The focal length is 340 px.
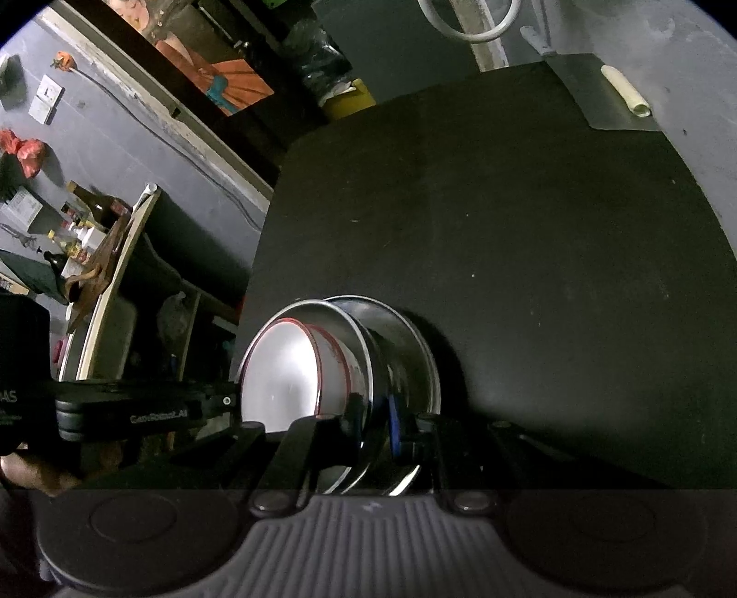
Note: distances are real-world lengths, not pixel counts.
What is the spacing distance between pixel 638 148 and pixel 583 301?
0.583ft

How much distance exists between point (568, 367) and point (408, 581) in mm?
198

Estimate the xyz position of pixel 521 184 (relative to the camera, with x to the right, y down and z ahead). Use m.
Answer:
(0.129, -0.117, 0.262)

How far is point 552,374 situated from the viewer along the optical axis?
0.20 metres

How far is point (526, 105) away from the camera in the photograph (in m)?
0.30

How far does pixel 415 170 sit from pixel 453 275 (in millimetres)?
138

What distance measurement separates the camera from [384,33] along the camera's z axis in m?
0.75

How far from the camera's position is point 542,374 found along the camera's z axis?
7.88 inches

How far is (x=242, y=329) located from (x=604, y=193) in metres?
0.38

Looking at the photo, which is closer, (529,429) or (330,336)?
(330,336)

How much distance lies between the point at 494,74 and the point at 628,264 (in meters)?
0.32

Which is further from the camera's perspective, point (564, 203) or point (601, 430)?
point (564, 203)

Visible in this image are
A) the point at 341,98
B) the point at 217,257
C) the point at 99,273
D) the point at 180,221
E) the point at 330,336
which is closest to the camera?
the point at 330,336

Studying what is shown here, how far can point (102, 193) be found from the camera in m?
0.81

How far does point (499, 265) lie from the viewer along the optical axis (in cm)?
24.5

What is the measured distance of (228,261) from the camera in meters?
1.20

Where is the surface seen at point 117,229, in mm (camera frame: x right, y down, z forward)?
(-770, -270, 787)

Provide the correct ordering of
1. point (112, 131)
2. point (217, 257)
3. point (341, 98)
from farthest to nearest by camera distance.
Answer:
1. point (341, 98)
2. point (217, 257)
3. point (112, 131)

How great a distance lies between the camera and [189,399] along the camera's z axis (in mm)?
158

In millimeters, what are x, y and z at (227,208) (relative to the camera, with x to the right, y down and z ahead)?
(-454, -344, 955)

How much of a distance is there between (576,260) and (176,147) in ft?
3.09

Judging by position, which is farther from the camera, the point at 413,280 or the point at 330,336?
the point at 413,280

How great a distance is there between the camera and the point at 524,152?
273 mm
